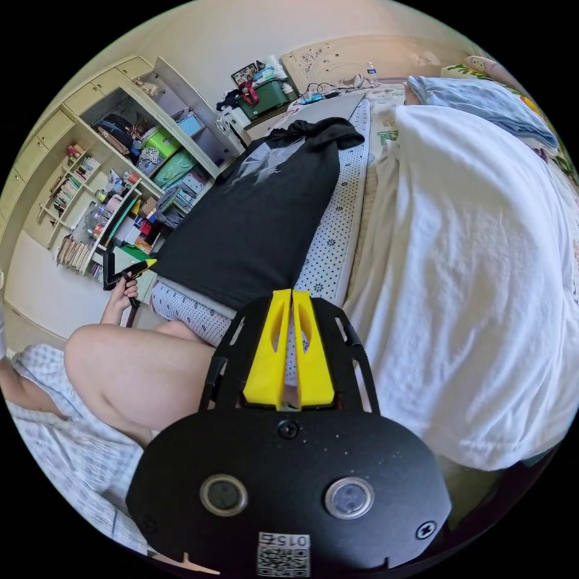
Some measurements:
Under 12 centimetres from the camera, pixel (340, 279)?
nope
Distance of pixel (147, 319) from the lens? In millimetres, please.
It's 2091 millimetres away.
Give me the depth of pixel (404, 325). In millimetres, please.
153 millimetres, roughly.
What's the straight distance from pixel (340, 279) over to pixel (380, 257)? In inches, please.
~2.8 inches
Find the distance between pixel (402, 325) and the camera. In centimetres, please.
Estimated at 15.5 centimetres.
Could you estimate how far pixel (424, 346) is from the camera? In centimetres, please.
I'd estimate 13.3 centimetres.
